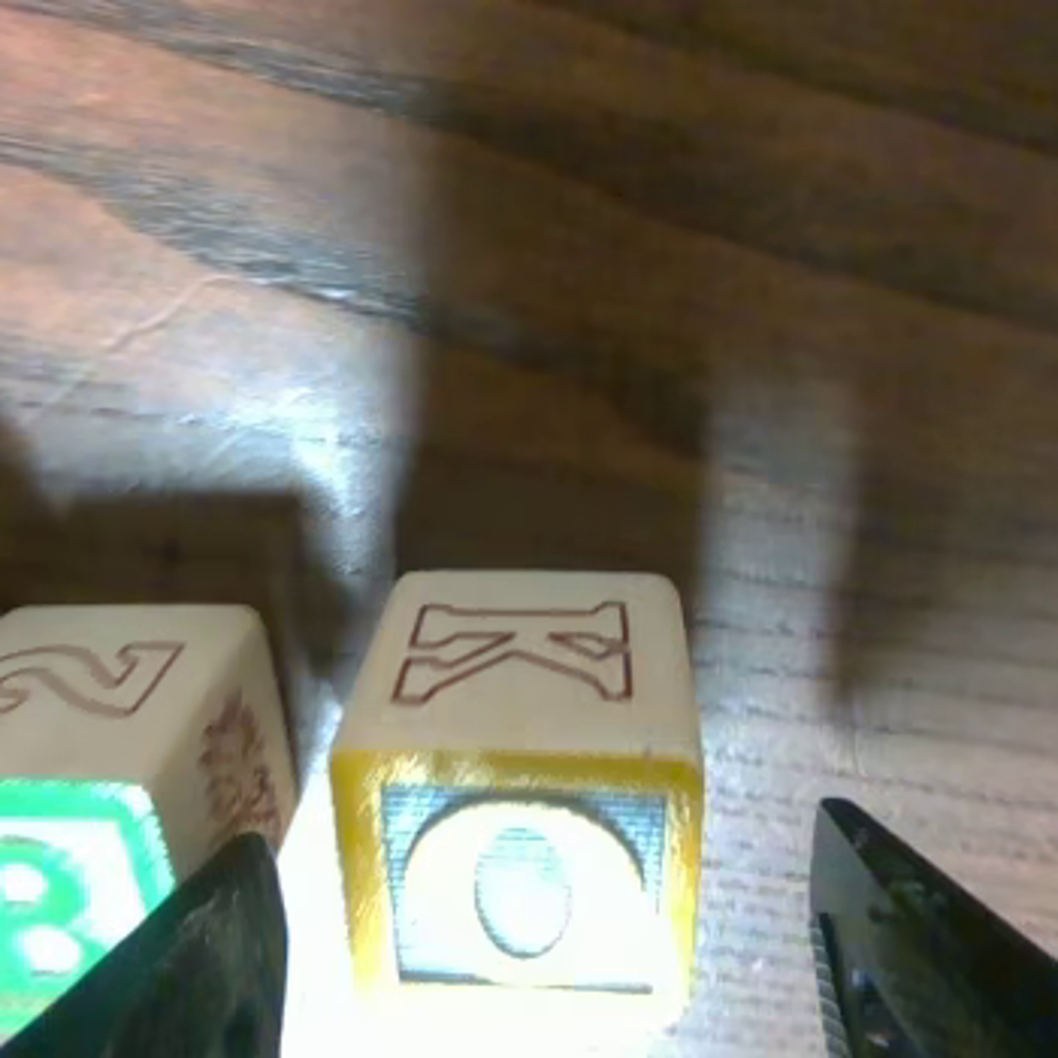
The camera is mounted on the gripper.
will need to grip the cube at 515,754, how wide is it
Use centimetres. Answer in JSON.
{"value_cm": 2.9}
From the camera, how far is the cube at 515,754 in centimetres? Answer in JSON.
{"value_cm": 7.5}
